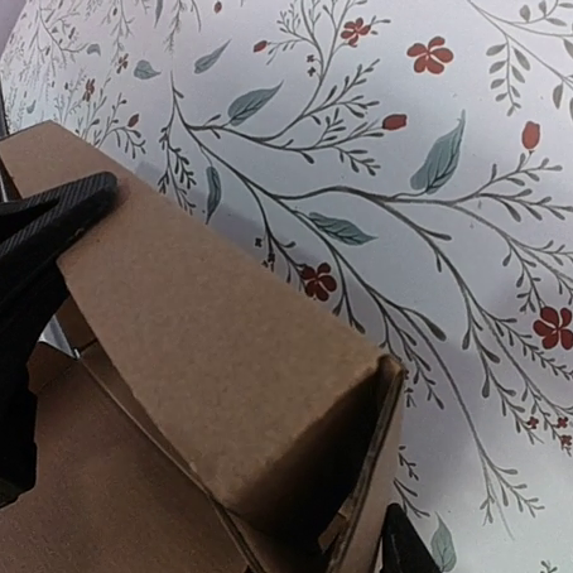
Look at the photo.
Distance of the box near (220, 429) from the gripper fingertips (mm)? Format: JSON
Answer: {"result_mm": 51}
